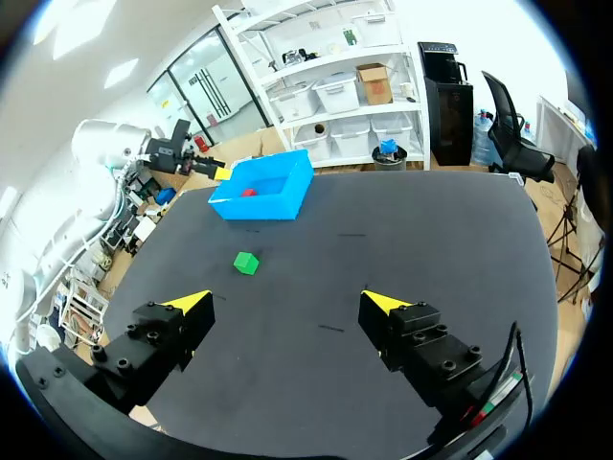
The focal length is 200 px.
[request] Find the depth of the point at (157, 202).
[reply] Around 295.7 cm
[request] Which one is closer to the lens, the green cube at (247, 262) or the point at (312, 60), in this image?
[reply] The green cube at (247, 262)
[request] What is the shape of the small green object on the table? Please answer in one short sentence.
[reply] The small green object is a cube.
[request] How far does the camera sit from the point at (364, 69)?
[reply] Around 95.4 cm
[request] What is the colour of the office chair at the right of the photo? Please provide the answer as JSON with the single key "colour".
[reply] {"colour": "black"}
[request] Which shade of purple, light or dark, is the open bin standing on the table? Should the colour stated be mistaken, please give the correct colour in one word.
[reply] Blue
[request] Estimate the real-world distance between the point at (285, 189) and the green cube at (247, 262).
[reply] Around 15.2 cm
